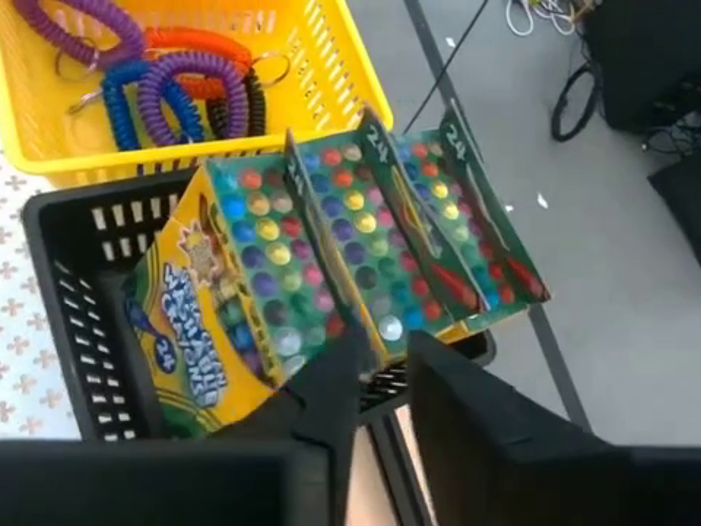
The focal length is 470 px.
<question>Tell me how far into the scene the spot at column 469, row 257 sits, measured from the camera. Use centimeters. Format: JSON</question>
<answer>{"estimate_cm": 15.0}</answer>
<question>I want the one farther from the camera, the yellow basket near column 146, row 88 or the spot at column 558, row 377. Format: JSON</question>
<answer>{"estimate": "spot at column 558, row 377"}</answer>
<question>Is the spot at column 580, row 120 at a shallower depth than the spot at column 148, row 333? Format: JSON</question>
<answer>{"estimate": false}</answer>
<question>What's the 3D distance the yellow basket near column 146, row 88 to the spot at column 469, row 257 in centimeters? Format: JSON</question>
<answer>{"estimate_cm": 15.1}</answer>
<question>The spot at column 35, row 94 vs the spot at column 473, row 474: how much deeper into the scene is the first in centimeters? Format: JSON</question>
<answer>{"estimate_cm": 13.0}</answer>
<question>What's the distance from my viewpoint to the spot at column 692, row 260 in centimeters? Format: JSON</question>
<answer>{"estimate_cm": 196.6}</answer>
